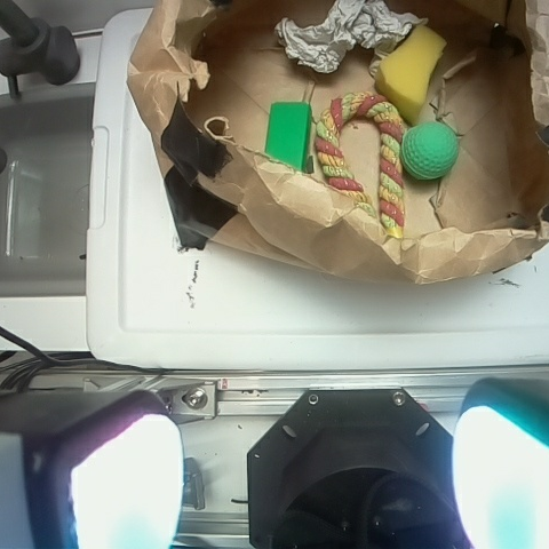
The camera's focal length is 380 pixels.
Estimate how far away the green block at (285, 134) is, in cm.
27.8
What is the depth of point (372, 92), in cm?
29.6
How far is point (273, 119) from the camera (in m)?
0.275
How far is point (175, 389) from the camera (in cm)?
28.1
